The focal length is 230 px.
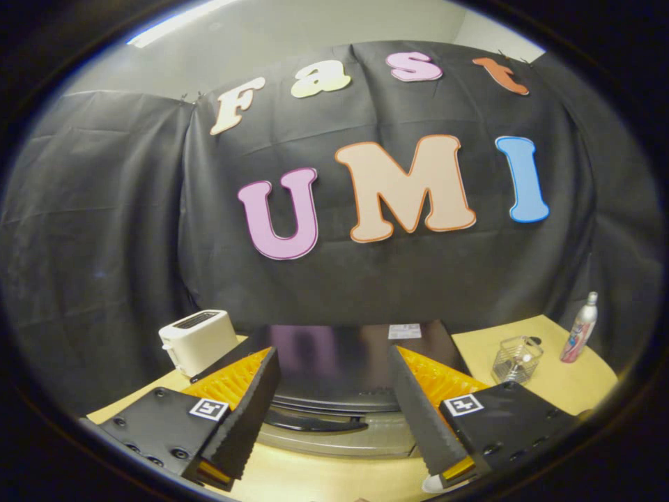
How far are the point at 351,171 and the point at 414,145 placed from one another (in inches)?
7.91

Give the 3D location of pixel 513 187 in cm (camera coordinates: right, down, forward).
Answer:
(51.0, -21.8, 48.0)

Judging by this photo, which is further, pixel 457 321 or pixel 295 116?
pixel 295 116

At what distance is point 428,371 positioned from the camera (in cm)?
9.7

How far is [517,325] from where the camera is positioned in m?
0.50

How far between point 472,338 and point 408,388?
0.59m

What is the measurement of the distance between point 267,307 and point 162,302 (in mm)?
436

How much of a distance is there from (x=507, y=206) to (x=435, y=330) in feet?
1.58

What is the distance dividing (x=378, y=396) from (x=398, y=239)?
0.48 m

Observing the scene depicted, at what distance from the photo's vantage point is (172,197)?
0.76 meters

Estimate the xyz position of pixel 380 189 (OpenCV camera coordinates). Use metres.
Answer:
(0.124, -0.189, 0.588)

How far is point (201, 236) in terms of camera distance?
781 millimetres

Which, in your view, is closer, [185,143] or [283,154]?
[283,154]

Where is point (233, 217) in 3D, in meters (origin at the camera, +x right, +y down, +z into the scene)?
(-0.357, -0.140, 0.749)

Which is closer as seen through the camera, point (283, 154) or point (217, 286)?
point (283, 154)

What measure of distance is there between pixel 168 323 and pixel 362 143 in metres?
0.99

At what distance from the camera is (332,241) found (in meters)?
0.65

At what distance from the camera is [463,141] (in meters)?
0.50

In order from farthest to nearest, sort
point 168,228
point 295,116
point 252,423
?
1. point 168,228
2. point 295,116
3. point 252,423

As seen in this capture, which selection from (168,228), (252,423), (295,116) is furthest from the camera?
(168,228)

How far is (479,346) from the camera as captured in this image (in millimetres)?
466

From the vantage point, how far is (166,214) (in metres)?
0.73

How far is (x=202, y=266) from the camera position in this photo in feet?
2.59
